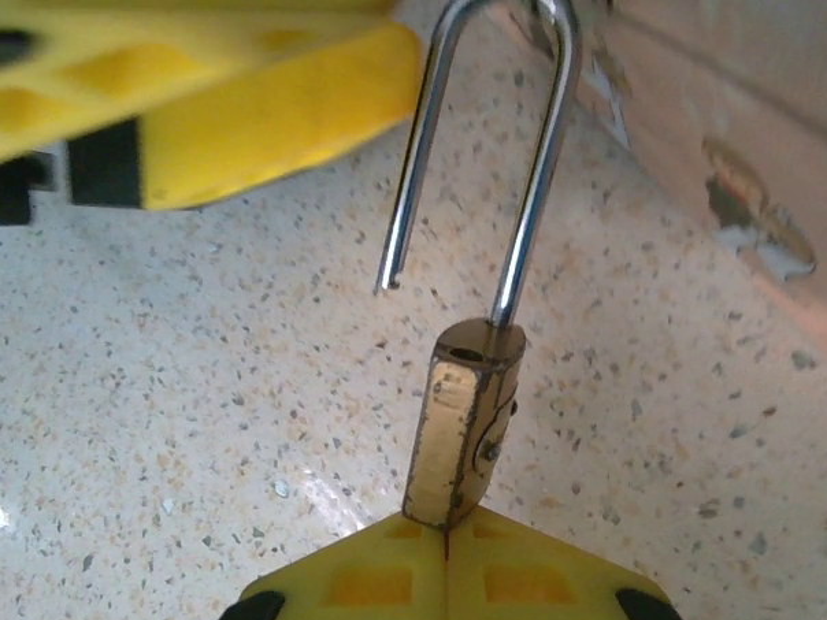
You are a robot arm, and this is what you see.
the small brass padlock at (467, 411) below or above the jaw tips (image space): above
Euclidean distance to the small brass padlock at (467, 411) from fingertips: 1 inch
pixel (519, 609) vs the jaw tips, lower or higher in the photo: lower
